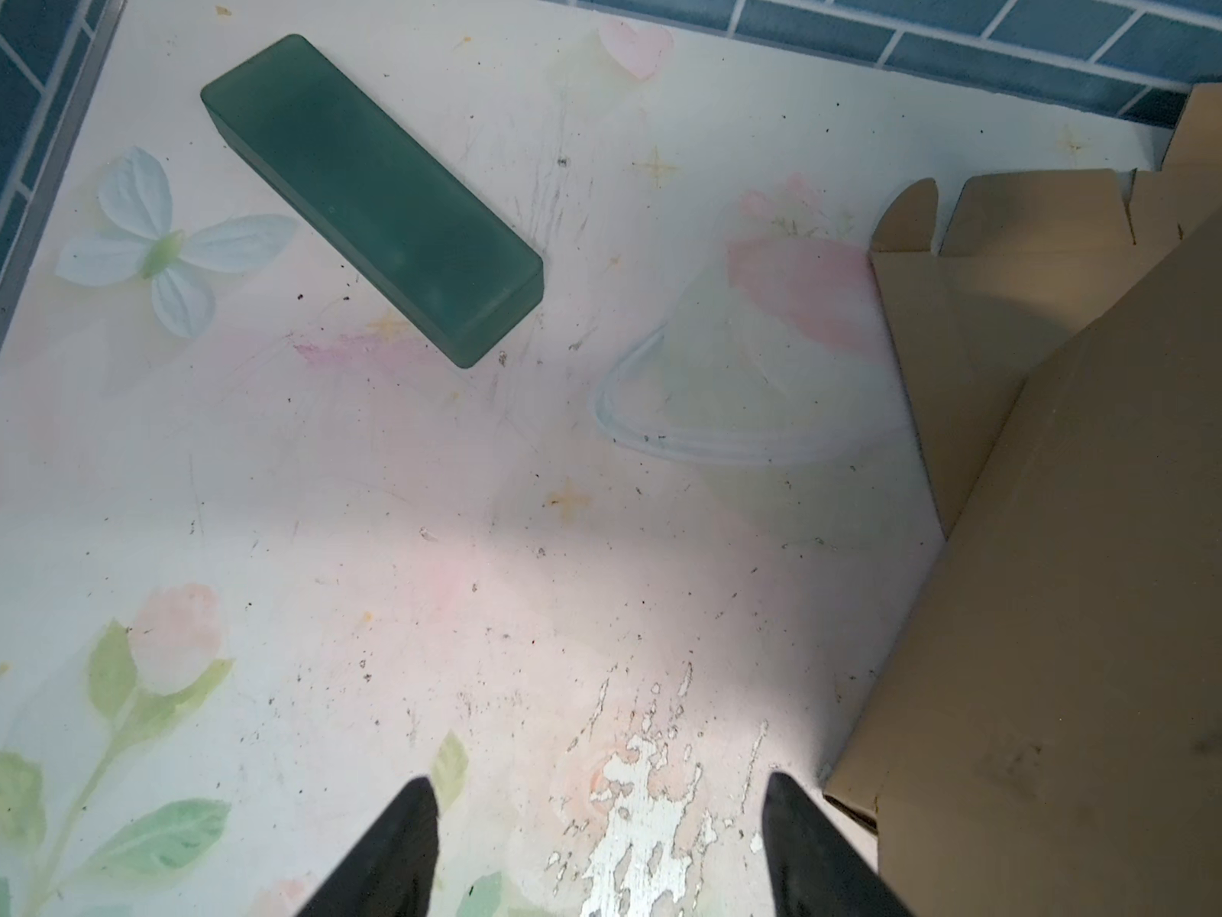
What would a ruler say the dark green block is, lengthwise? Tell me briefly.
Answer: 20.1 cm.
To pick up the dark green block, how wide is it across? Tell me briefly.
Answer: 7.1 cm, roughly.
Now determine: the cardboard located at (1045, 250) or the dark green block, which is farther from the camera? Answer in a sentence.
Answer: The cardboard, it's more distant.
